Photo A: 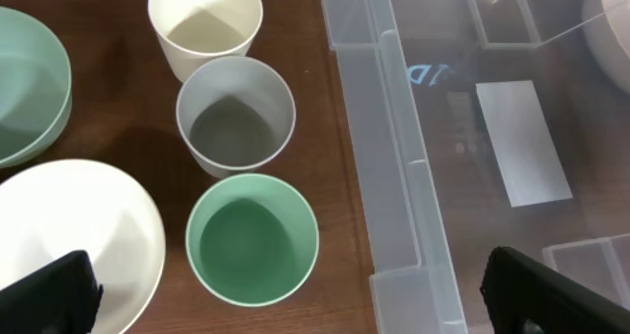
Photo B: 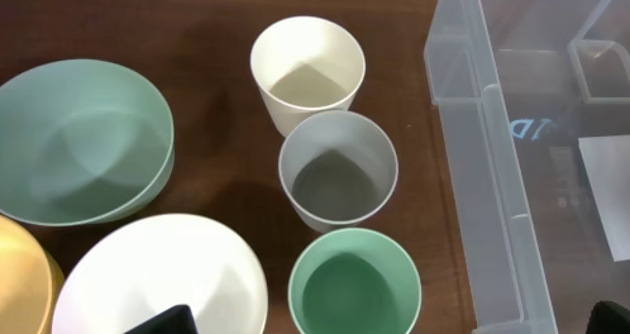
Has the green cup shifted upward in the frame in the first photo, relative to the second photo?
Yes.
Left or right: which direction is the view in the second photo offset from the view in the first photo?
Left.
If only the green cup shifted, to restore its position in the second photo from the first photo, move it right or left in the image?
Right.
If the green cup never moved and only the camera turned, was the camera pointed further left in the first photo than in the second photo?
No.
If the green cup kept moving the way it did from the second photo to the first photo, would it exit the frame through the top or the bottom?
The top.
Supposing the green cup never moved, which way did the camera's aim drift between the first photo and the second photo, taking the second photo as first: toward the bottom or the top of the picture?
The bottom.
